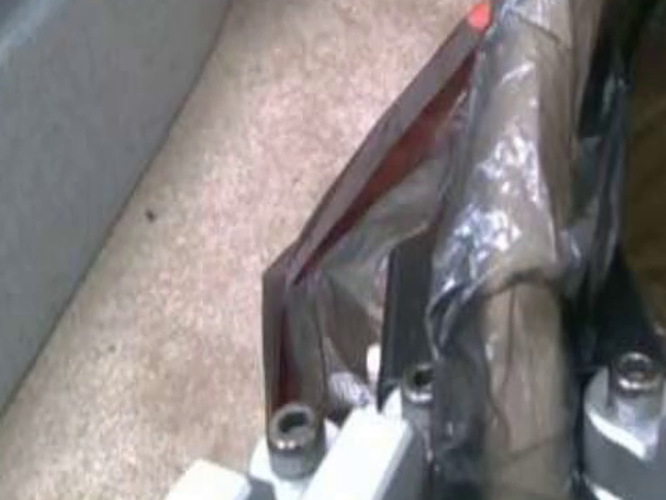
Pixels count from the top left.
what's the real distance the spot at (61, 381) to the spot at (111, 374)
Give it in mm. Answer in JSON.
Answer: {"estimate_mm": 40}
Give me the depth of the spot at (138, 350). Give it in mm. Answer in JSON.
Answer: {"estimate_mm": 609}
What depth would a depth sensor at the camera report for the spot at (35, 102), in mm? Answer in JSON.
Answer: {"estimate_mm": 571}
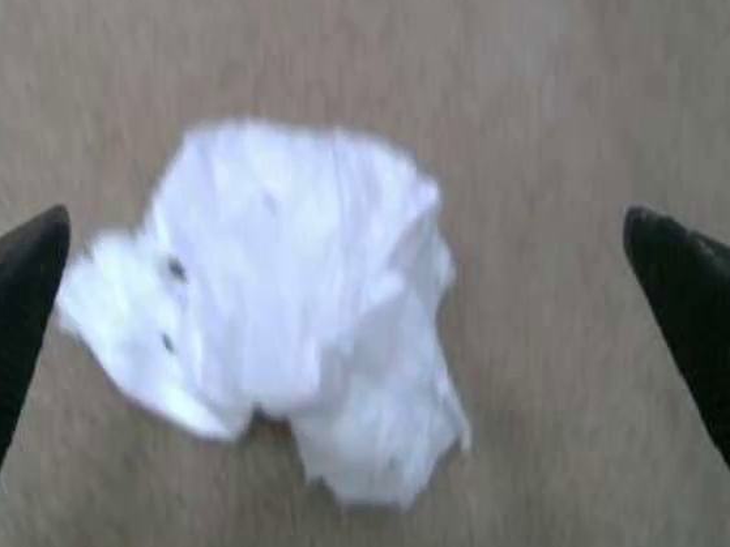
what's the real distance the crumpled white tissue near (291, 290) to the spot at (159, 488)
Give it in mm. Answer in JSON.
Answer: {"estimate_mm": 56}
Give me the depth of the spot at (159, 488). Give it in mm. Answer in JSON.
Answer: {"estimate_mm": 169}
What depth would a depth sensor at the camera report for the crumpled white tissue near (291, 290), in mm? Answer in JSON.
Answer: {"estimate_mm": 190}
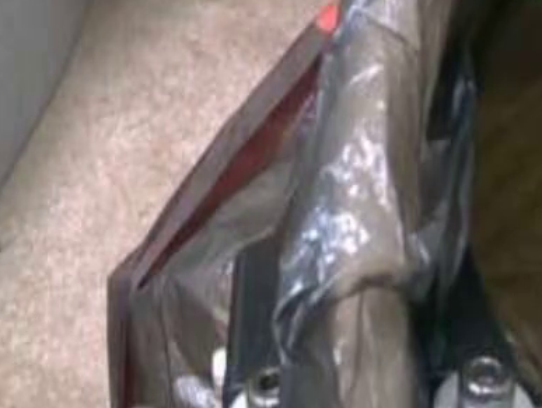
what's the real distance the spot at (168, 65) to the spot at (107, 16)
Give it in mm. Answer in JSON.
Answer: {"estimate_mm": 132}
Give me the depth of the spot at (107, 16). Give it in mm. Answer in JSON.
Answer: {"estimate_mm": 914}
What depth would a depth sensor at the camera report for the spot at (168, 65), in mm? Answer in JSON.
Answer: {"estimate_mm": 840}
